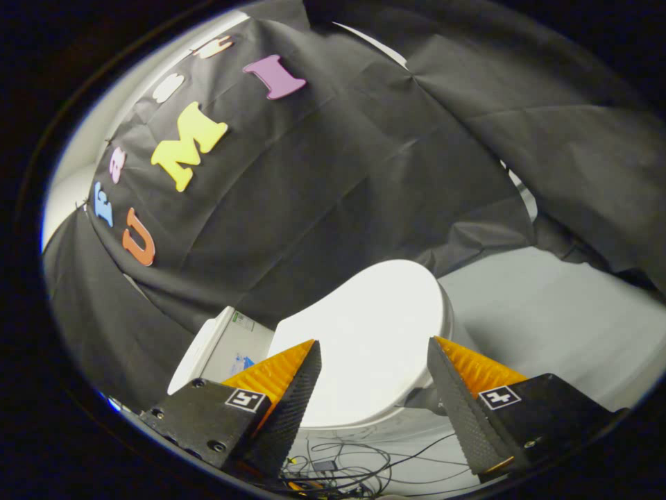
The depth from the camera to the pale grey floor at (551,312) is 359 mm.
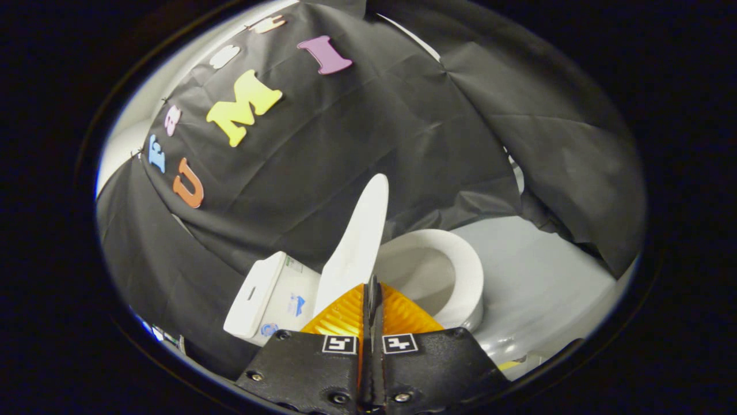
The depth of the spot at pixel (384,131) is 795 mm.
